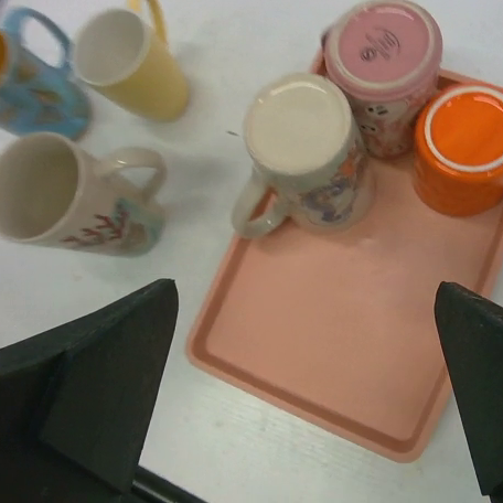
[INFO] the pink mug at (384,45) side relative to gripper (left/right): Right
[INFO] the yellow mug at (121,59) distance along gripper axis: 34.7cm
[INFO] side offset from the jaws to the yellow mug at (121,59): 19.7cm left
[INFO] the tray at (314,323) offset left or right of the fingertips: 0.3cm right
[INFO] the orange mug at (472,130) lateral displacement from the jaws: 12.1cm right
